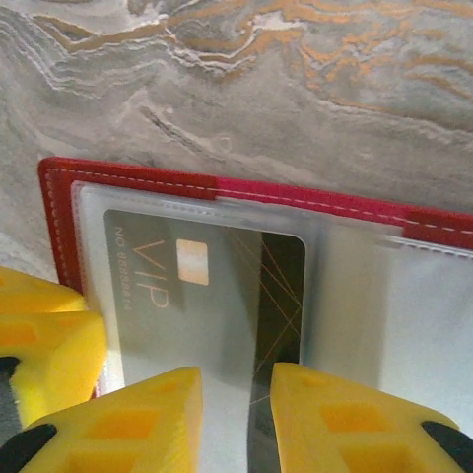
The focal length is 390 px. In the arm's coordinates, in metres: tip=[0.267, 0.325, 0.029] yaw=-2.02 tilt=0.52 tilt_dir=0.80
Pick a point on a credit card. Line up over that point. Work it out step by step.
Credit card: pixel (199, 286)
Where the gripper would land: (249, 369)
Offset right in the image: about -0.014 m
Offset up in the image: about 0.021 m
Image right, in the arm's axes = (cos(yaw), sin(yaw)) = (cos(-2.02), sin(-2.02)) = (-0.434, -0.901)
Image up, in the arm's axes = (-sin(yaw), cos(yaw)) = (0.901, -0.434)
Move = offset right * image right + offset up * image up = -0.014 * (-0.434, -0.901) + 0.021 * (0.901, -0.434) = (0.025, 0.003) m
Target = tip + move = (0.267, 0.325) + (0.025, 0.003) = (0.292, 0.328) m
Length of the move = sqrt(0.025^2 + 0.003^2) = 0.025 m
Lined up before moving (within 0.02 m)? 0.025 >= 0.02, so no
